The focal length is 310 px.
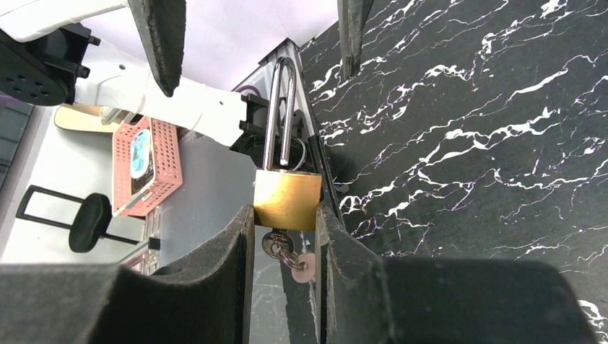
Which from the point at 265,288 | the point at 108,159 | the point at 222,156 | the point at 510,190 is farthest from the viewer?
the point at 108,159

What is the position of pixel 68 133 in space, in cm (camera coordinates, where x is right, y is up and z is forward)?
(-169.9, 28.1, 224.4)

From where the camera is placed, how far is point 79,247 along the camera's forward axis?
160.3 cm

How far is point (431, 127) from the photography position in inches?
16.43

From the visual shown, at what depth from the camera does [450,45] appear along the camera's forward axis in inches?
17.32

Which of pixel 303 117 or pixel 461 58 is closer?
pixel 461 58

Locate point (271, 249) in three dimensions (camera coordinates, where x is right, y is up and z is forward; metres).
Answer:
(-0.015, -0.036, 0.144)

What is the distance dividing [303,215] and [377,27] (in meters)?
0.50

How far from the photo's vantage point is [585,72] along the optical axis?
1.075 ft

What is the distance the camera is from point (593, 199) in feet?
0.95

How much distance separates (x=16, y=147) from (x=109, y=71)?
2.25m

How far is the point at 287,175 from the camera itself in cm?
13.8

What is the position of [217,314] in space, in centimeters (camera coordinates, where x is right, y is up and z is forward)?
(-1.7, -2.9, 6.3)

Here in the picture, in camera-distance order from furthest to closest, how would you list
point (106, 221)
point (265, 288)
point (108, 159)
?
point (108, 159) → point (106, 221) → point (265, 288)

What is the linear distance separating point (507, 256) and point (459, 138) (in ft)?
0.49

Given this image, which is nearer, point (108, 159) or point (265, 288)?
point (265, 288)

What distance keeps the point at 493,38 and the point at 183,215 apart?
2.286 feet

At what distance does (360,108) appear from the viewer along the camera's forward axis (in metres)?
0.51

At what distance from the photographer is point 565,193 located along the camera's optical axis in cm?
30.4

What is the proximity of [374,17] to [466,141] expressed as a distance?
305mm

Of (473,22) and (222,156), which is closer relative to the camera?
(473,22)

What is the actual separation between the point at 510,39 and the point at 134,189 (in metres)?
0.87

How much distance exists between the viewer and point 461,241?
0.35m
